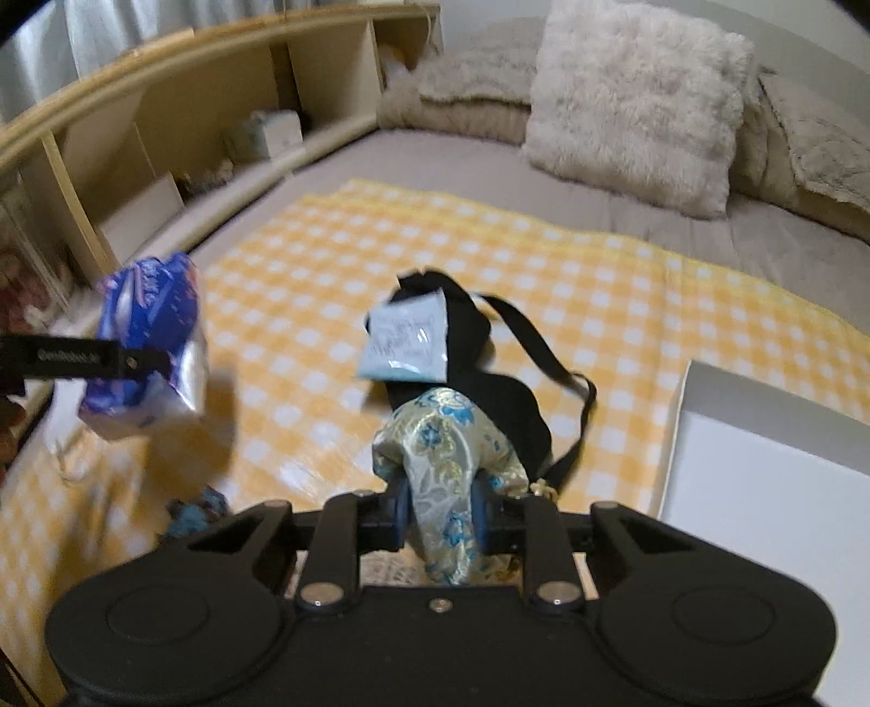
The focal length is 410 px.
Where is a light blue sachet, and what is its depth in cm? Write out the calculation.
Location: (408, 343)
Opposite edges: (367, 333), (446, 336)
Apparent span = √((446 − 367)² + (336 − 333)²) = 79 px
True span ≈ 6.5 cm
Distance = focal length × true span / apparent span = 410 × 6.5 / 79 = 33.7 cm
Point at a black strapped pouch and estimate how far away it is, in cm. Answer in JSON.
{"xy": [490, 381], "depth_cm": 29.9}
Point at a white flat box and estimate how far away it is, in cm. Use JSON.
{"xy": [762, 490], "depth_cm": 22.5}
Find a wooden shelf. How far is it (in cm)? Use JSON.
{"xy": [163, 131], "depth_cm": 53.3}
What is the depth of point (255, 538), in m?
0.071
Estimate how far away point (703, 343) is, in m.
0.330
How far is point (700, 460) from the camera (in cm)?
25.2
